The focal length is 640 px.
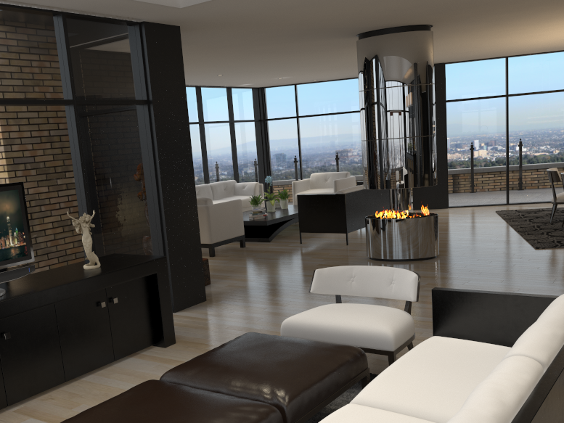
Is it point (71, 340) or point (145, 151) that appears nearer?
point (71, 340)

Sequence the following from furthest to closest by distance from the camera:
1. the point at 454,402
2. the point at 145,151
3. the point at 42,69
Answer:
the point at 145,151, the point at 42,69, the point at 454,402

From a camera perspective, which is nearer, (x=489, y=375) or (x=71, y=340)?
(x=489, y=375)

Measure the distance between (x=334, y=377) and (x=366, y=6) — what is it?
13.4ft

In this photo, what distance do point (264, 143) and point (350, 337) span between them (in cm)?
1079

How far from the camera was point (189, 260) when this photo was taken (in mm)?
6384

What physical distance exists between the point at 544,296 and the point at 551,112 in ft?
32.9

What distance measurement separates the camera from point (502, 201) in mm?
12568

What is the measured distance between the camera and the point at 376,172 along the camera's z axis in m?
7.88

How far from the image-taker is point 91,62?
551cm

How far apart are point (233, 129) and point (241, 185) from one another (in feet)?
4.49

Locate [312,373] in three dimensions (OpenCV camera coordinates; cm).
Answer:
(15, 79, 310)

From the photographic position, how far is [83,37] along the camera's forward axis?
17.8 feet

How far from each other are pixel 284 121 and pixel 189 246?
8.42 m

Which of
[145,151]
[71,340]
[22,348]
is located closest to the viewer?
[22,348]

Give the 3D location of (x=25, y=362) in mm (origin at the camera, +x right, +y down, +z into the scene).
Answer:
(-1701, 999, 4110)

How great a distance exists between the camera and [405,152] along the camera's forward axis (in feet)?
25.3

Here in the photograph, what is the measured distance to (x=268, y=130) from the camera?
14.5 meters

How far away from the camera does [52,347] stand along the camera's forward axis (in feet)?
14.1

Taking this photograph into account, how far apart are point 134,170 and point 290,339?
2.94 metres

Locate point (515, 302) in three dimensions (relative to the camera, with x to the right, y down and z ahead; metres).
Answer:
(1.15, 0.45, 3.18)

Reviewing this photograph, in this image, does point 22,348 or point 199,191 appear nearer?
point 22,348

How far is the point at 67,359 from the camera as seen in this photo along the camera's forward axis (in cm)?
439
